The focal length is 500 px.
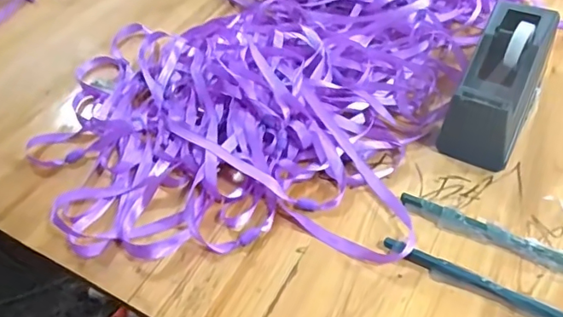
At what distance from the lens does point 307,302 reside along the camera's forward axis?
35.9 cm

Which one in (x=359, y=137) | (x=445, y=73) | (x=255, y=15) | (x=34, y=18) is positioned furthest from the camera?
(x=34, y=18)

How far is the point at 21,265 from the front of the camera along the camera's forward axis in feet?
4.290

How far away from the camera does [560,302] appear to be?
1.076 ft

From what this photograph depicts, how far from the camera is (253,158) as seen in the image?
1.396 ft

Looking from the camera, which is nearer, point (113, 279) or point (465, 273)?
point (465, 273)

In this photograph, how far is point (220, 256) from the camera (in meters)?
0.391

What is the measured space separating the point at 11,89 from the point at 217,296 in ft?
1.201

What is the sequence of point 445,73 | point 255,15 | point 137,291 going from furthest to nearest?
point 255,15 → point 445,73 → point 137,291

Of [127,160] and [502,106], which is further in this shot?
[127,160]

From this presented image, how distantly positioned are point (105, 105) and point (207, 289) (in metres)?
0.234

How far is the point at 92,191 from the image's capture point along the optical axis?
0.446m

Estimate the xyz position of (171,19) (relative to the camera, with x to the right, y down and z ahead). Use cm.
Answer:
(-13.9, -18.1, 64.5)

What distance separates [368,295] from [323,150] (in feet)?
0.416

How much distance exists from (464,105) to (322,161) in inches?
4.97

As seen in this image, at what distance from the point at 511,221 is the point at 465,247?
43mm

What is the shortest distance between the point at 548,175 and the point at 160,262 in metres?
0.317

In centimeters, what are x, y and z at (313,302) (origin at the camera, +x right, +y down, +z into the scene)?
(2.4, 10.0, 35.7)

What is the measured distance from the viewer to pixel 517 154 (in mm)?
407

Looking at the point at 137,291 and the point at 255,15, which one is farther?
the point at 255,15

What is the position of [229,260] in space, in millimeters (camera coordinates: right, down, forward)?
(-37, 76, 388)

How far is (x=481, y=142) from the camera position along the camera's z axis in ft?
1.266

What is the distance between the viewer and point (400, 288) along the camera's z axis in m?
0.353
